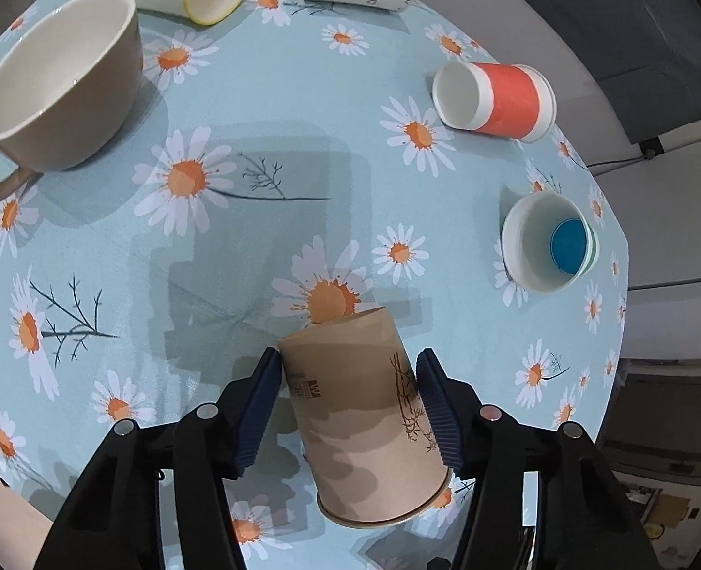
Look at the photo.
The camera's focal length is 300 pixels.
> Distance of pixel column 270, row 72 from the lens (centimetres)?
15.4 centimetres
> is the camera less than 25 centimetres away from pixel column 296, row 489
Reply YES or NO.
YES
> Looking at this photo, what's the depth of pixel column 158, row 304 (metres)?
0.127 metres
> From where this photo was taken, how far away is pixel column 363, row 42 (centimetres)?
18.2 centimetres
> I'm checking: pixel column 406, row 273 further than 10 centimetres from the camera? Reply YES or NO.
YES
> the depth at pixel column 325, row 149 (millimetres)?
165 millimetres
